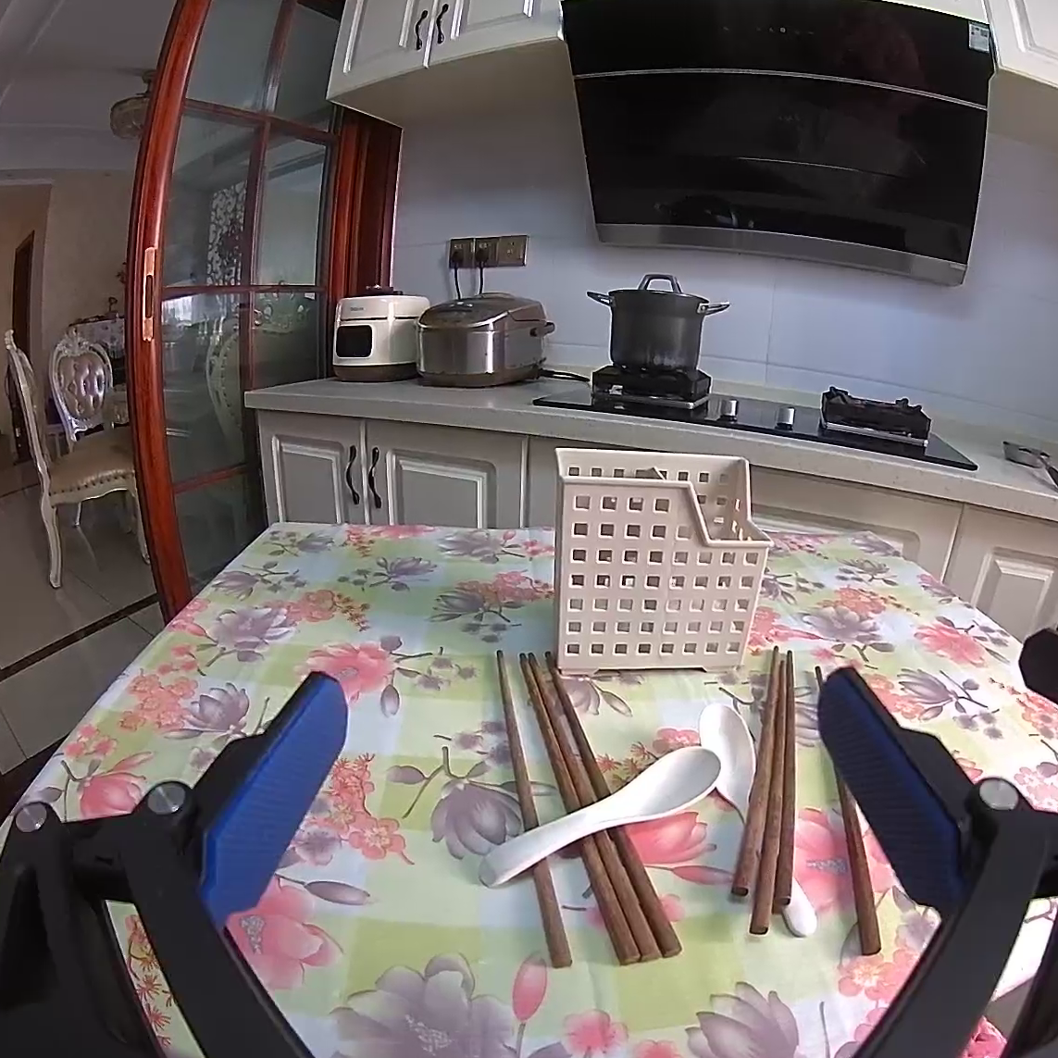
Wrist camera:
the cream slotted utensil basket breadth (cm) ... 15
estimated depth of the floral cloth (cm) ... 17
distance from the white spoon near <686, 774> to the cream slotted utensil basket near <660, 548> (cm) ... 15
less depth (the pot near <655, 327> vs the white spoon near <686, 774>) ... white spoon
